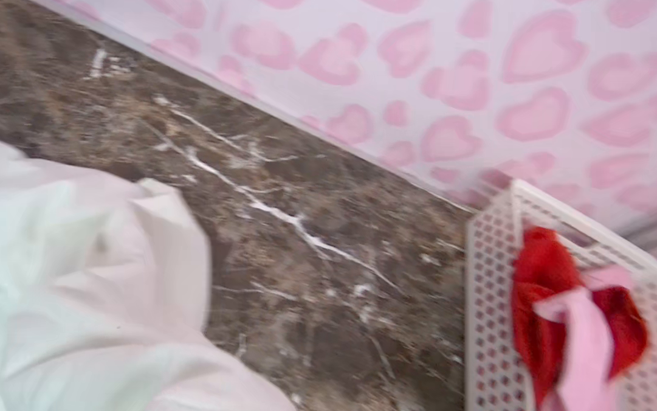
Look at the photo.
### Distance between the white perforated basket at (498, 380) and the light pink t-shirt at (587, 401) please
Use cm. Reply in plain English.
The estimated distance from the light pink t-shirt at (587, 401) to the white perforated basket at (498, 380) is 7.3 cm.

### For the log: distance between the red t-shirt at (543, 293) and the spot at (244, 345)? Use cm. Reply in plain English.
Taking depth into account, the red t-shirt at (543, 293) and the spot at (244, 345) are 26.7 cm apart.

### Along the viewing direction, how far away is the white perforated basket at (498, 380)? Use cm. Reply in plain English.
Measured from the camera, the white perforated basket at (498, 380) is 41.0 cm away.

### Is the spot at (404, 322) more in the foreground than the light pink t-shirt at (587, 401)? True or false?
false

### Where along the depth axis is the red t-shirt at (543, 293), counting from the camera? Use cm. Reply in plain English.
From the viewpoint of this photo, the red t-shirt at (543, 293) is 38.4 cm away.

